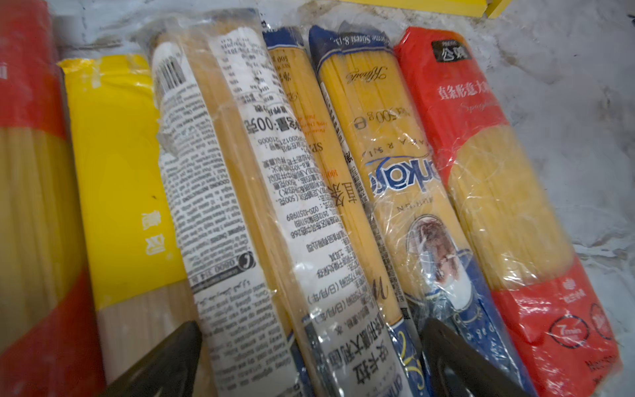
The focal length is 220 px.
**Would packing the red spaghetti pack at (550, 306) away shrink the tally of items left of the gripper in the camera's view?**
No

**If I rotate the picture 270 degrees clockwise, is the gripper above or below the yellow pack at (135, 261)?**
Above

**To approach the yellow pack at (135, 261) from the side away from the red spaghetti pack at (550, 306), do I come in from the left or right, in the camera view?**
Left

